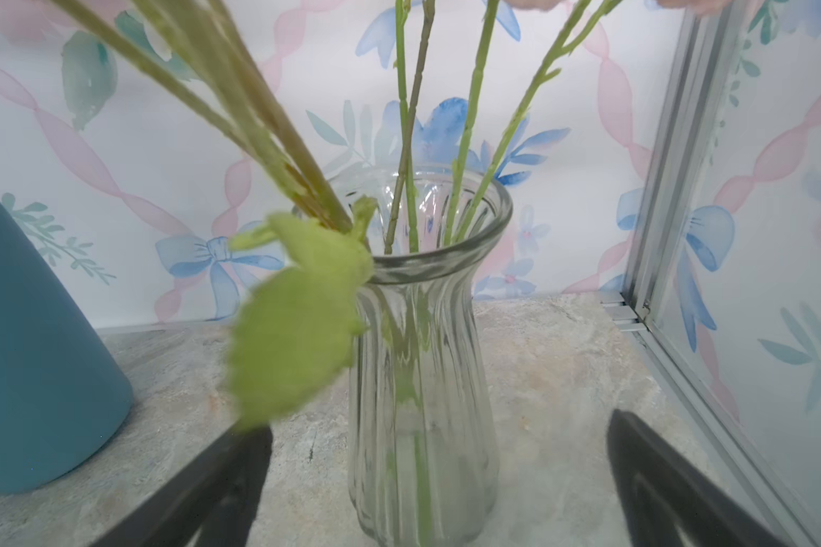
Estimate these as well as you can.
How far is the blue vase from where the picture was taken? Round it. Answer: The camera is 25 centimetres from the blue vase.
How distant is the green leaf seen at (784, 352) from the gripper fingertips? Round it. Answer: Around 35 centimetres to the green leaf seen at (784, 352).
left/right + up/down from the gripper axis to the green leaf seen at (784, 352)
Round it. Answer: Aligning the claw with the green leaf seen at (784, 352) in gripper coordinates takes 29 centimetres to the right and 13 centimetres down.
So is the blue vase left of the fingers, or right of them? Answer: Left!
